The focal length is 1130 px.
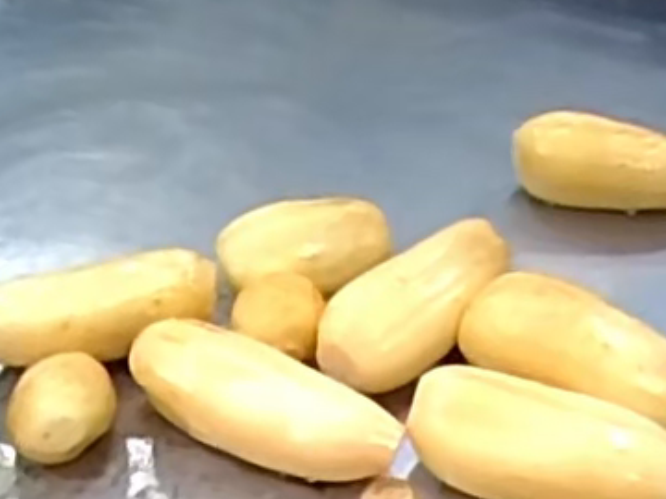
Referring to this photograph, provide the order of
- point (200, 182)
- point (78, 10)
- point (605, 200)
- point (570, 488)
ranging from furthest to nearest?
1. point (78, 10)
2. point (200, 182)
3. point (605, 200)
4. point (570, 488)

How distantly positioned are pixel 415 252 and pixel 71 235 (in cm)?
30.5

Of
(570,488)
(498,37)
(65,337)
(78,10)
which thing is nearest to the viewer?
(570,488)

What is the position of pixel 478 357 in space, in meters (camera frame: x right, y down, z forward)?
(0.089, 0.066, 0.693)

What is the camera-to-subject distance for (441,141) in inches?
39.32

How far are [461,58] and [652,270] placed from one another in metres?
0.348

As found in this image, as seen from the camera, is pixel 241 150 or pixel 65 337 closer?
pixel 65 337

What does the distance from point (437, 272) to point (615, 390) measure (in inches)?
5.53

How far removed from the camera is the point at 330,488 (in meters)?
0.672

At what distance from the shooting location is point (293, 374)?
695mm

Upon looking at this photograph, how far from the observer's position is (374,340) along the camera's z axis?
0.709 meters

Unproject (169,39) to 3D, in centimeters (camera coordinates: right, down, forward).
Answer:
(-17.3, -22.2, 118.8)

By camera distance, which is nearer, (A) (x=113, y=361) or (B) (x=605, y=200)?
(A) (x=113, y=361)

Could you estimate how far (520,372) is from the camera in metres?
0.681

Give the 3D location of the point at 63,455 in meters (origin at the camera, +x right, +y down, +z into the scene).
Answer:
(-0.159, 0.121, 0.675)

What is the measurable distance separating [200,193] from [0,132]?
227 millimetres

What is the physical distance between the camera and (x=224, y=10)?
1206mm

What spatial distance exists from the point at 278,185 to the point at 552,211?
242 mm

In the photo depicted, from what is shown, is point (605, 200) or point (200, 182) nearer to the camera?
point (605, 200)

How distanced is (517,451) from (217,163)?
0.469 m

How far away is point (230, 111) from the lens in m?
1.075

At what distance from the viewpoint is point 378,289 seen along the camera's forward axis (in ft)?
2.375

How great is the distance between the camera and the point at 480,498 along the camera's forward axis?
25.65 inches
